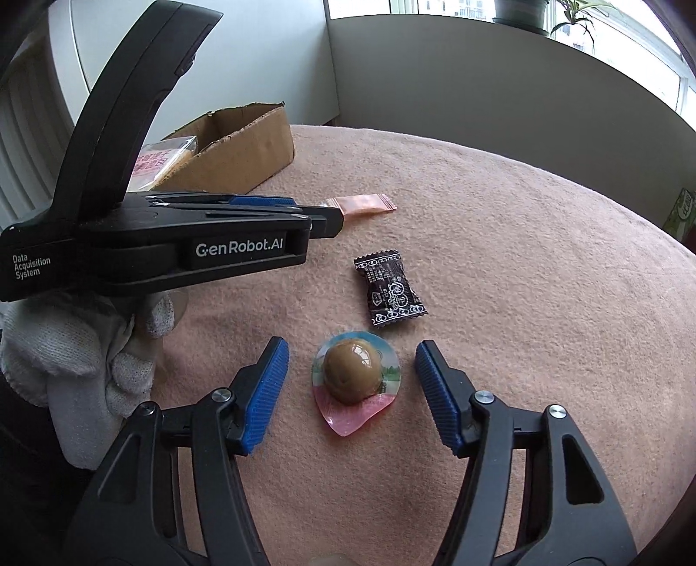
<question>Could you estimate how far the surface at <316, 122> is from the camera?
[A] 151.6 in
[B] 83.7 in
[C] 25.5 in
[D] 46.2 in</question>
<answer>C</answer>
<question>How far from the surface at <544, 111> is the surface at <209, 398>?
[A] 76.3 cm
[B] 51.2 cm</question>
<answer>A</answer>
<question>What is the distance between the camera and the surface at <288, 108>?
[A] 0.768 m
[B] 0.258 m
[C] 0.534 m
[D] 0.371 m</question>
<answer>C</answer>
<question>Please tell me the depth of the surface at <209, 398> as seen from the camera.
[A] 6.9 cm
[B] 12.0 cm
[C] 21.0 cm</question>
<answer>A</answer>
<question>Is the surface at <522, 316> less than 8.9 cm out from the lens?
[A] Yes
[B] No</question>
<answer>B</answer>
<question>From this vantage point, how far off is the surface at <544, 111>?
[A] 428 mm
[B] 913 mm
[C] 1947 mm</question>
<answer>A</answer>
